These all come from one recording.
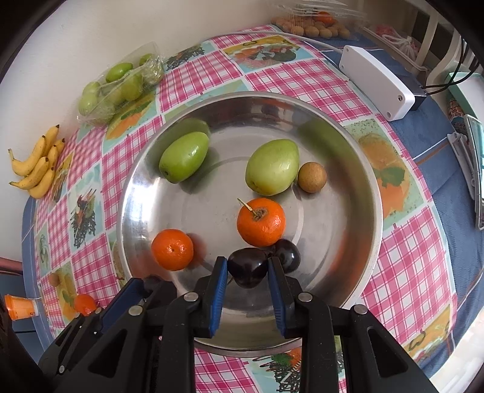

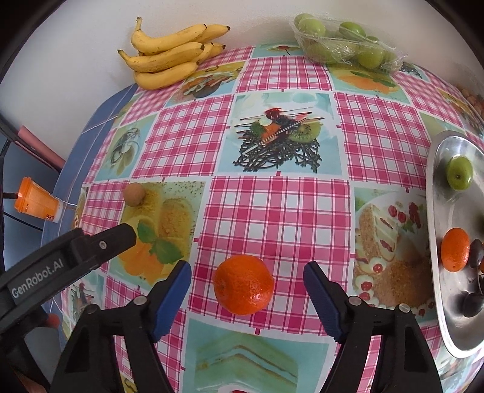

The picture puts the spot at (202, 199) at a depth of 168 millimeters.
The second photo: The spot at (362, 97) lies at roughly 160 millimeters from the camera.
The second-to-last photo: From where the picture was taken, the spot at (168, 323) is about 61 millimeters away.
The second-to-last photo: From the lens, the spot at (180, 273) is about 165 millimeters away.
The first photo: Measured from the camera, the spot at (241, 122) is 178 millimeters away.
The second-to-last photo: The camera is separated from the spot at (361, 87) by 170 millimeters.
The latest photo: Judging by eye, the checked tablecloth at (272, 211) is 148 millimeters from the camera.
